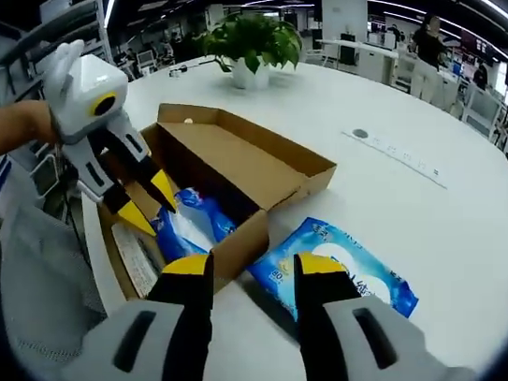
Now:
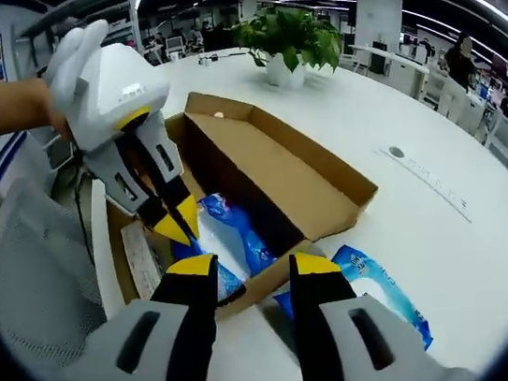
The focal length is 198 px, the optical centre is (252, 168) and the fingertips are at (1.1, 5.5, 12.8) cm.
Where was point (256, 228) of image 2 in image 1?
[225, 211]
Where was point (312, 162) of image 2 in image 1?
[274, 151]
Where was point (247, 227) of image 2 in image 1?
[216, 210]
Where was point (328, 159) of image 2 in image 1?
[289, 147]
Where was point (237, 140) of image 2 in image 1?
[205, 141]
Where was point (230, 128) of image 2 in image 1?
[199, 131]
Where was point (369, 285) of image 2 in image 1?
[335, 250]
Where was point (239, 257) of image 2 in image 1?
[212, 236]
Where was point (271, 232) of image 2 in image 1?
[235, 210]
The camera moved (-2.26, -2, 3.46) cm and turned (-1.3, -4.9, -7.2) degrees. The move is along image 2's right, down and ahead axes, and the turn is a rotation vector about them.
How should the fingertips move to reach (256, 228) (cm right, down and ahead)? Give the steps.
In image 1: (225, 211)
Lens distortion: small
Corrected for the turn = (225, 211) rotated by (1.3, 4.9, 7.2) degrees = (237, 203)
Disparity in y = 203 - 228 = -25 px
Pixels from centre = 203 - 168 = 35 px
Depth = (focal length × move down - pixels from centre × move ahead) / disparity = (198 × (-2) - 35 × 3.46) / (-25) = (-396 - 121.1) / (-25) = -517.1 / (-25) = 20.7 cm
Right of the camera = (x - centre x) × depth / focal length = (256 - 252) × 20.7 / 198 = 0.4 cm
Down from the camera = (y - centre y) × depth / focal length = (228 - 168) × 20.7 / 198 = 6.3 cm
Offset = (right, down, depth) - fingertips = (0.4, 6.3, 20.7) - (1.1, 5.5, 12.8) = (-0.7, 0.8, 7.9) cm
Between the fingers? no
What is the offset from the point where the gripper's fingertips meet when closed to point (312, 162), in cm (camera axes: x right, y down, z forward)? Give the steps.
In image 1: (274, 151)
Lens distortion: too large to triangulate
Depth by eye ≈ 30.9 cm
Right of the camera ≈ 9.7 cm
Down from the camera ≈ -1.0 cm
Offset = (right, down, depth) - fingertips = (9.7, -1.0, 30.9) - (1.1, 5.5, 12.8) = (8.6, -6.5, 18.1) cm
Between the fingers? no
